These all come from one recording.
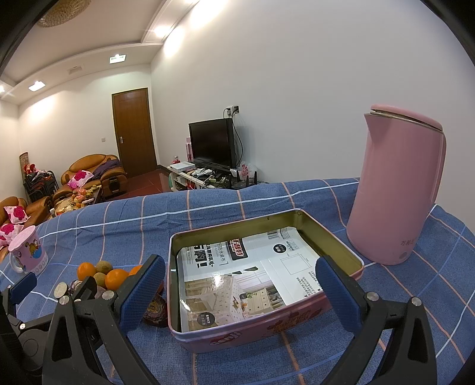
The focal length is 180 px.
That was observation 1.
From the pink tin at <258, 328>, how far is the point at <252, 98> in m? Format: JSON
{"estimate_m": 1.516}
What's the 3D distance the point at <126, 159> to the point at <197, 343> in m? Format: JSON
{"estimate_m": 4.377}
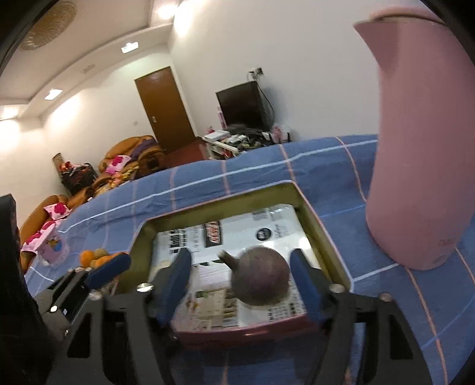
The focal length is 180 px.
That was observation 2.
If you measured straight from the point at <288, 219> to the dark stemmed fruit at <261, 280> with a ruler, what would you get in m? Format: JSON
{"estimate_m": 0.111}
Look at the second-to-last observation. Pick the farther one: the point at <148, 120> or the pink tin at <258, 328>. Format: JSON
{"estimate": "point at <148, 120>"}
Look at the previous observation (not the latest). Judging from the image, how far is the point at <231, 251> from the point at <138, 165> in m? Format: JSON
{"estimate_m": 4.309}
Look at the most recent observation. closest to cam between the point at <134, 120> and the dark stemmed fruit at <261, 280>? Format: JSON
{"estimate": "dark stemmed fruit at <261, 280>"}
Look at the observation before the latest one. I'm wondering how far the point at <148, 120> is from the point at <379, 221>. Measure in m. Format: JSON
{"estimate_m": 4.547}
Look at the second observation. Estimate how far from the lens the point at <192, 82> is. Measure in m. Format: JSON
{"estimate_m": 2.690}
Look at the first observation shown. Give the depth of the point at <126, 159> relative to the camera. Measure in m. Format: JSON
{"estimate_m": 3.497}
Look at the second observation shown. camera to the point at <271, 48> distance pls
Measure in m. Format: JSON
{"estimate_m": 0.960}
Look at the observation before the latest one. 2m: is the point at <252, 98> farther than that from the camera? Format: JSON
{"estimate": false}
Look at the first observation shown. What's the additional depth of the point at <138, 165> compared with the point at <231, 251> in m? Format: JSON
{"estimate_m": 3.493}
